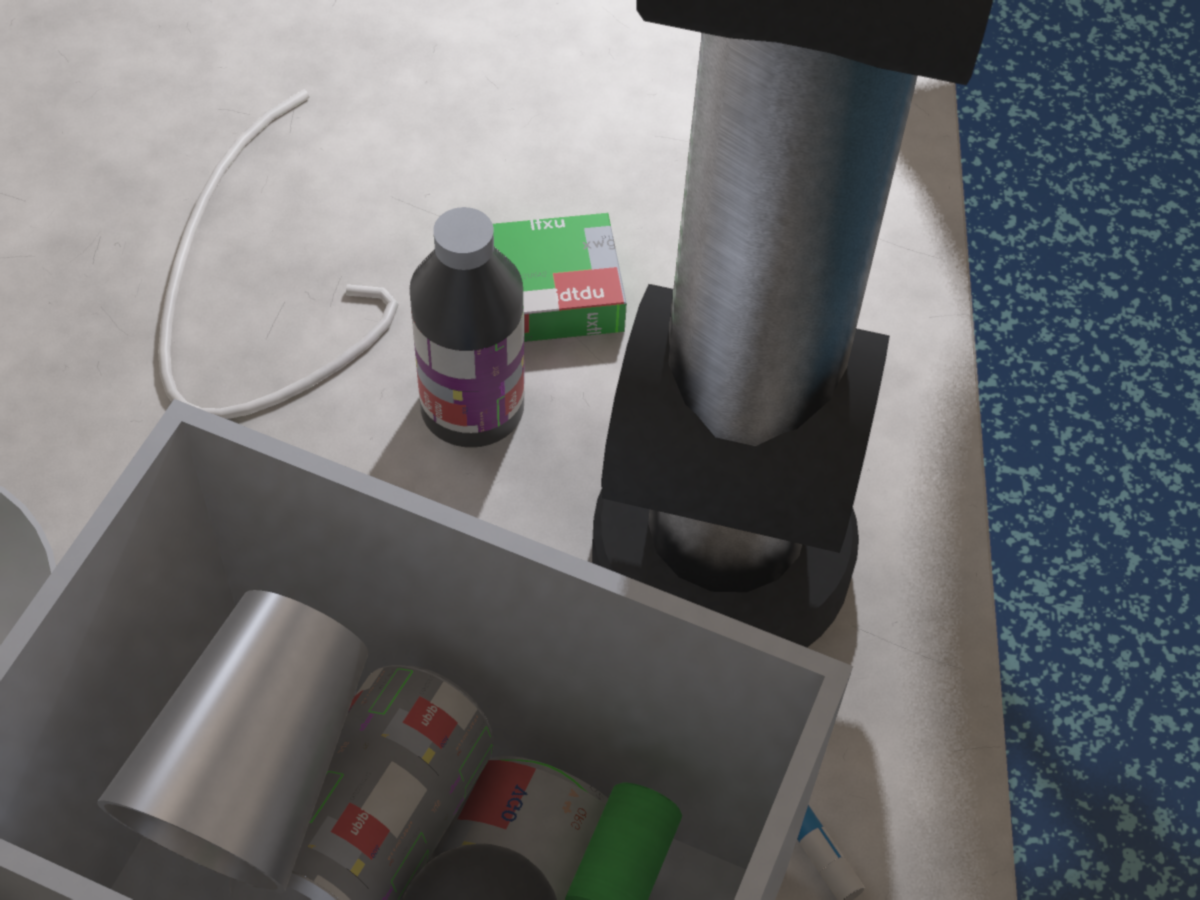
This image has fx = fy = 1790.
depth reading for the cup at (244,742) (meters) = 0.668
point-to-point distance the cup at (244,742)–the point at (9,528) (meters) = 0.312
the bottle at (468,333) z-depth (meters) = 0.913
